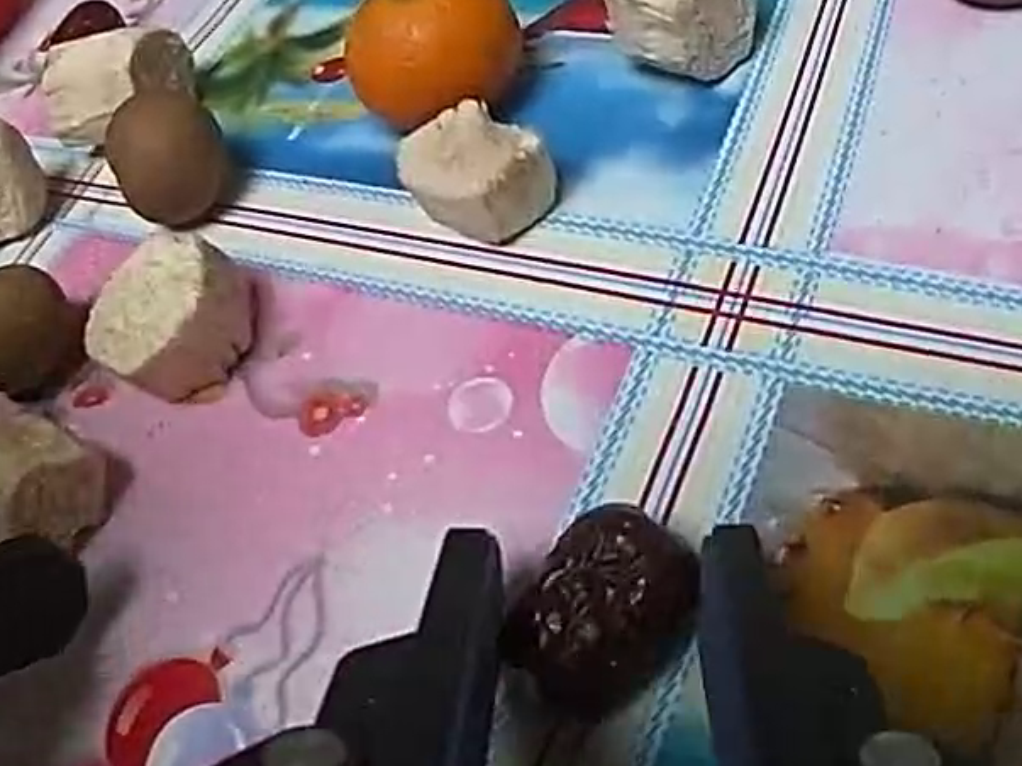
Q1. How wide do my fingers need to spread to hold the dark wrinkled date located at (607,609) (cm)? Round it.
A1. The real width of the dark wrinkled date located at (607,609) is roughly 2 cm.

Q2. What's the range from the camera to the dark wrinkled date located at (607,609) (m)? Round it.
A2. The dark wrinkled date located at (607,609) is at a depth of 0.12 m.

